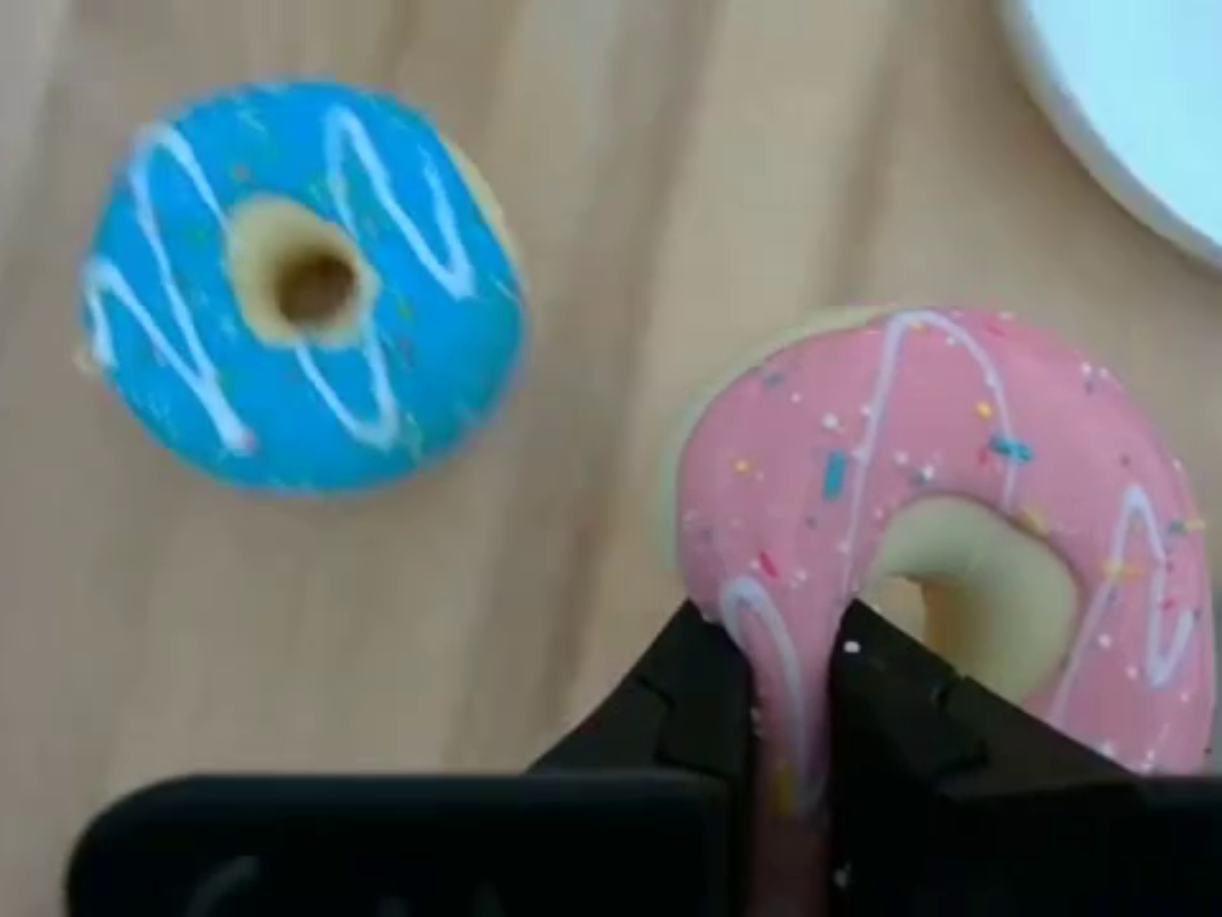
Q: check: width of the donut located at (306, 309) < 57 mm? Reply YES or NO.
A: NO.
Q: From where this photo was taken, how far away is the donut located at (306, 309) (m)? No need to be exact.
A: 0.17
